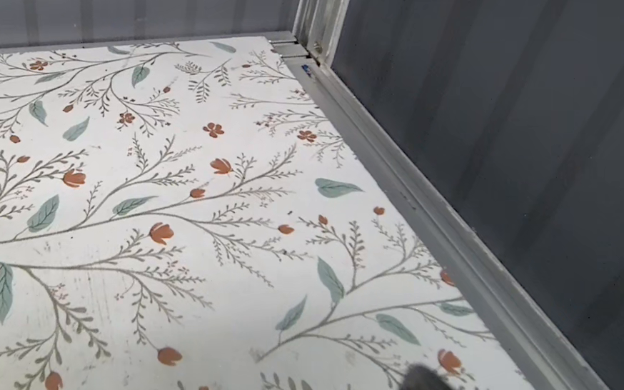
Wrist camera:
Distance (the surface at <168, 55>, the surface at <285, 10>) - 171 millimeters
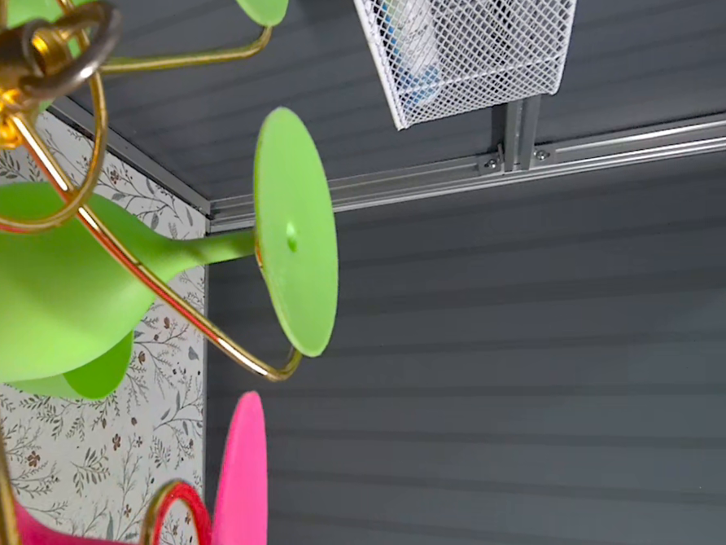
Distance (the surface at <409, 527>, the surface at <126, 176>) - 576 millimeters
